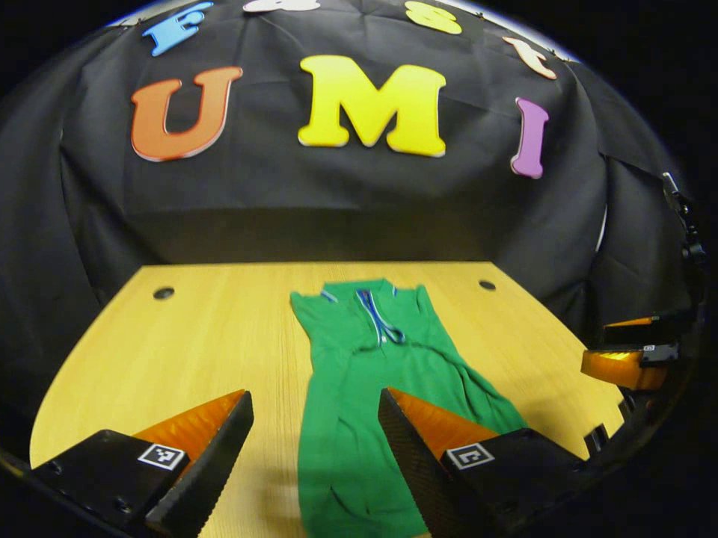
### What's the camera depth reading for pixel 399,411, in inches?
4.1in

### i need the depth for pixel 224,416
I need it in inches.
3.1in

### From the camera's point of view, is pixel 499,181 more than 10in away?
yes

